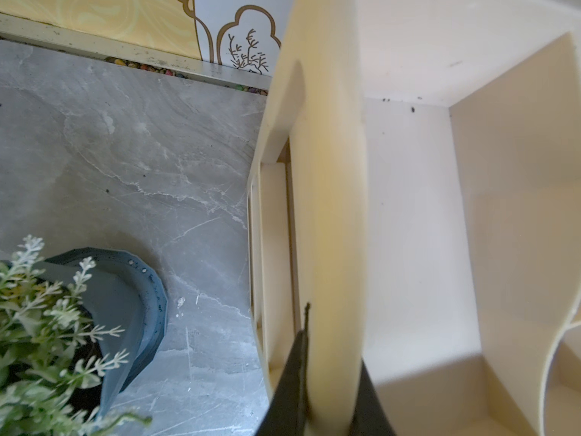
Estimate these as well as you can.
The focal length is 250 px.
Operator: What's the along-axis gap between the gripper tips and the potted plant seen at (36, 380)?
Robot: 1.1 centimetres forward.
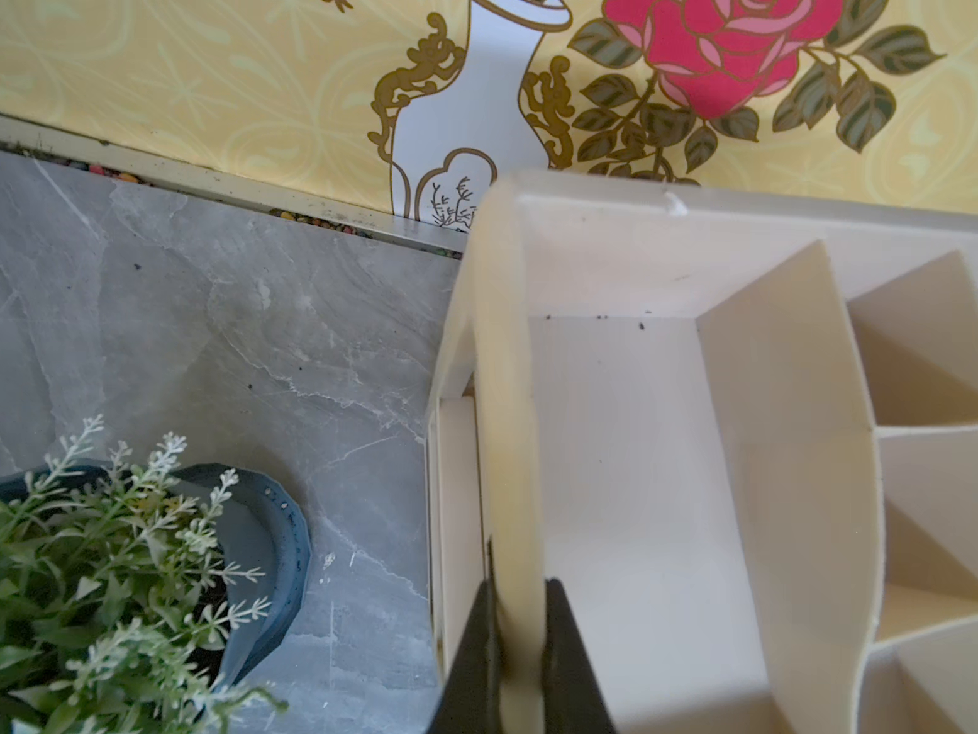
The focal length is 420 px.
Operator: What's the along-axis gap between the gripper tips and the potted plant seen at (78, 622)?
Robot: 3.3 centimetres forward.
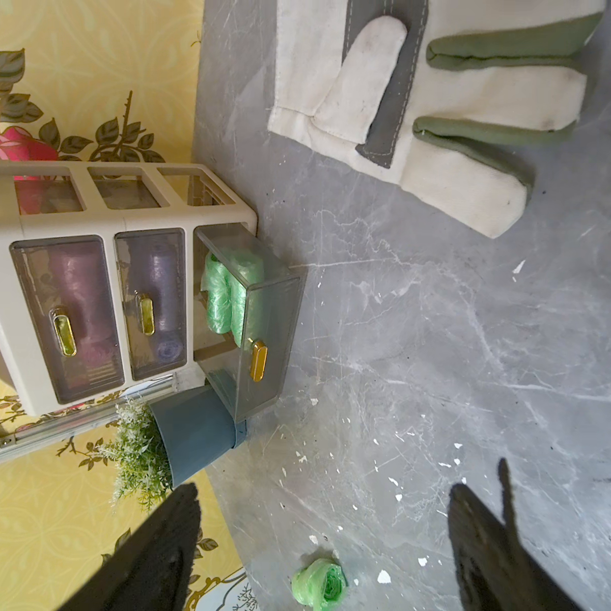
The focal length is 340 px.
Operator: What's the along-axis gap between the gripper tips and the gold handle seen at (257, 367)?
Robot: 24.2 centimetres forward.
